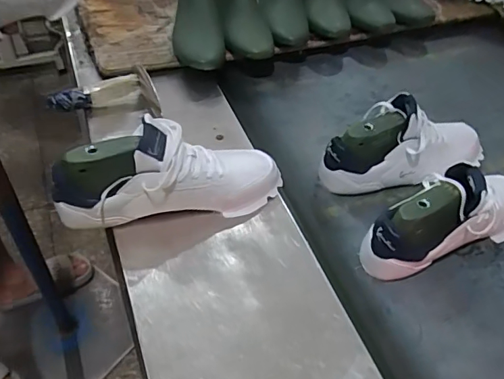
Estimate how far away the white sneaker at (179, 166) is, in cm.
62.6
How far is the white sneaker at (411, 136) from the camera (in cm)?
74.4
